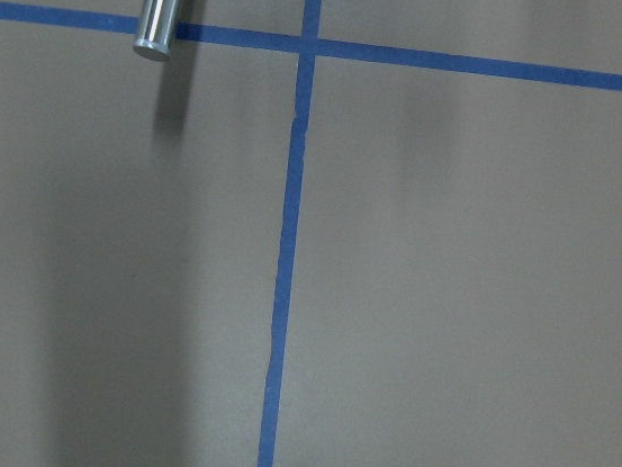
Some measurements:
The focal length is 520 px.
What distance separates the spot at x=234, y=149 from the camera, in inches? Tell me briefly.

The depth of the spot at x=234, y=149 is 12.4in.

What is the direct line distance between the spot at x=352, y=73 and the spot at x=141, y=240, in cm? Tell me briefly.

distance from the spot at x=352, y=73 to the spot at x=141, y=240 is roughly 16.5cm

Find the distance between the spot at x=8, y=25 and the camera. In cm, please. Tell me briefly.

The distance from the camera to the spot at x=8, y=25 is 30.0cm.

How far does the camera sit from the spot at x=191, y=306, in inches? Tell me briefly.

Looking through the camera, the spot at x=191, y=306 is about 12.7in away.

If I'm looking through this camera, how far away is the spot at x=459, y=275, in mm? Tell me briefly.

In camera coordinates, the spot at x=459, y=275 has a depth of 334mm.

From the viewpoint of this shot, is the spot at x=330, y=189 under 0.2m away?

no

